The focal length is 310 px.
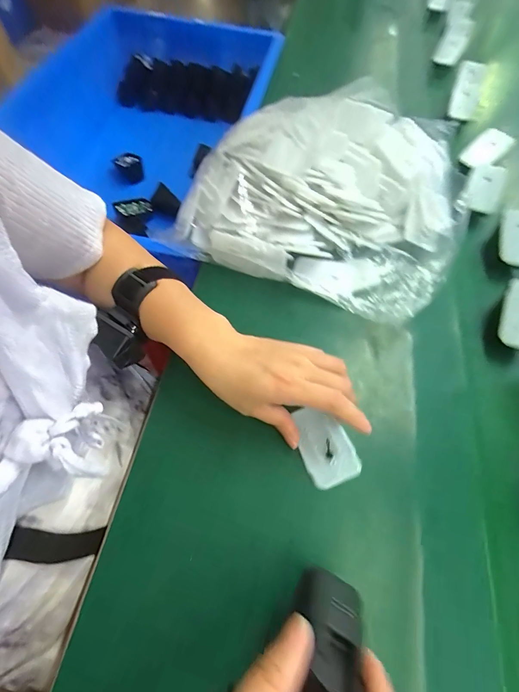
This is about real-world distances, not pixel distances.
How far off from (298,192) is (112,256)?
0.214m

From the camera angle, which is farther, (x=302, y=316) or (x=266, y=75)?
(x=266, y=75)

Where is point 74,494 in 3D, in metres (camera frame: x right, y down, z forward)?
(-0.158, 0.127, 0.265)

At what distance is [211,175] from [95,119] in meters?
0.634

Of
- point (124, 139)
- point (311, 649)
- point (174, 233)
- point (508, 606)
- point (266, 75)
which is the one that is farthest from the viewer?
point (124, 139)

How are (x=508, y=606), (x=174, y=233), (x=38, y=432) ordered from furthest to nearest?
(x=174, y=233), (x=508, y=606), (x=38, y=432)

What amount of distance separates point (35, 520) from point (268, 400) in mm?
209

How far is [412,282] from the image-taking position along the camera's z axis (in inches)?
12.83

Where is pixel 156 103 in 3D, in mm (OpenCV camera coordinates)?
(-224, -528, 677)

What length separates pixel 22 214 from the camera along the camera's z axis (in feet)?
0.701

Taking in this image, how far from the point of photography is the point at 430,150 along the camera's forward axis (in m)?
0.404

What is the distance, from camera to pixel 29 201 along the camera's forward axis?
0.712 ft

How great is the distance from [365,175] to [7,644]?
0.576 m

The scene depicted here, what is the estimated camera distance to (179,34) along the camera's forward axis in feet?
2.048

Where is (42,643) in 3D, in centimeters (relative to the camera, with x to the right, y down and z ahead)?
(-19.3, 26.6, 27.7)

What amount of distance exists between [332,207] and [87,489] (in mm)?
383

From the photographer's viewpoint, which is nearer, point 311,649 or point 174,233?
point 311,649

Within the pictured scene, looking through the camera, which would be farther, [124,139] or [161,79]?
[124,139]

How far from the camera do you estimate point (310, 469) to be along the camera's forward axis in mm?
270

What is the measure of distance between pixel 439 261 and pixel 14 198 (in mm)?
399

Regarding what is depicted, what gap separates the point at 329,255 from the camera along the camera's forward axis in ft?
1.176

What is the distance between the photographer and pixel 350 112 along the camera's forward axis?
399 millimetres

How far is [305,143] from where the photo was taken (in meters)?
0.370
